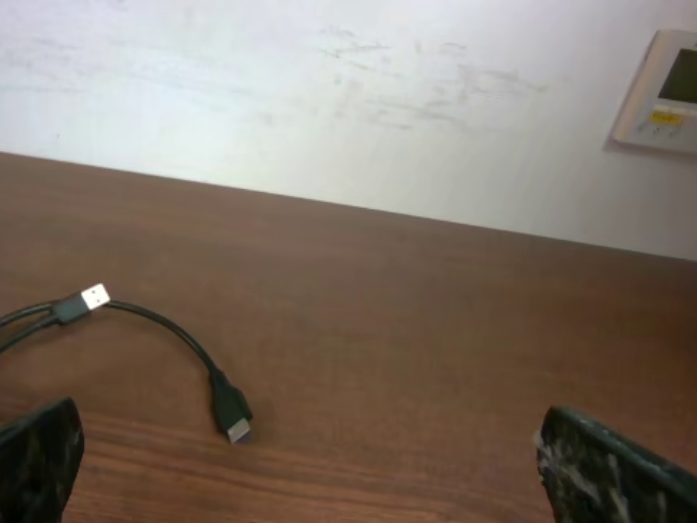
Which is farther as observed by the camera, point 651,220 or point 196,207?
point 651,220

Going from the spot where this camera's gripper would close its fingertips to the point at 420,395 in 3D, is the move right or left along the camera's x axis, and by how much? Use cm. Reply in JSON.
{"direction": "right", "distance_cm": 5.9}

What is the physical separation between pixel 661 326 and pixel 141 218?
56.1 cm

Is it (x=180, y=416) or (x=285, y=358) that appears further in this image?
(x=285, y=358)

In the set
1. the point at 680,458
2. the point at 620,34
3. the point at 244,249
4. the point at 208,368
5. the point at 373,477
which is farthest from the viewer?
the point at 620,34

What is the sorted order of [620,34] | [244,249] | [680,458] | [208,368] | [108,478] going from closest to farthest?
1. [108,478]
2. [208,368]
3. [680,458]
4. [244,249]
5. [620,34]

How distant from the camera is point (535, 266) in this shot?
57.3 cm

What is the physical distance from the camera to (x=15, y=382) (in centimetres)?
28.7

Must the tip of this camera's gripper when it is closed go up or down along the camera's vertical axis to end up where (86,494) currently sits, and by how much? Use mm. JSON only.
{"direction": "down", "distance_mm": 89}

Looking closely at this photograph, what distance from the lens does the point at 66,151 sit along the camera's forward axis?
1.919 feet

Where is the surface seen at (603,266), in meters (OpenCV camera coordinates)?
(0.316, 0.006, 0.609)

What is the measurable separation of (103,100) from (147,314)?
0.346 meters

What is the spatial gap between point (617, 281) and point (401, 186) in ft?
0.923

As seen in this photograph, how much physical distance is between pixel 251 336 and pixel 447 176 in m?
0.356

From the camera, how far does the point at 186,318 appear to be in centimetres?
37.3

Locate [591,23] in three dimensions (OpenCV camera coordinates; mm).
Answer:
(263, -258, 527)

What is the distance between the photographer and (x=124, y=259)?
1.411 ft

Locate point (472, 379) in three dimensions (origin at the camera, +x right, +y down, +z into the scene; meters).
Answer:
(0.096, 0.093, 0.377)

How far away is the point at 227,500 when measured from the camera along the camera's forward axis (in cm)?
25.2

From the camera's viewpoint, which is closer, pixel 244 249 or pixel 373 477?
pixel 373 477

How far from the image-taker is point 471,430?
33.1 centimetres

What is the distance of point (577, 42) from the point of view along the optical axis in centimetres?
53.7

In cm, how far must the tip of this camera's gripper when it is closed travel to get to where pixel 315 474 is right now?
20.4

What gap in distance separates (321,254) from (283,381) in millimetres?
193

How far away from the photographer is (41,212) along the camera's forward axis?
47.3cm

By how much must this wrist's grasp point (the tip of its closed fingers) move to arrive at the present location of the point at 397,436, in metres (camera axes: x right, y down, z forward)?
(0.039, 0.081, 0.218)
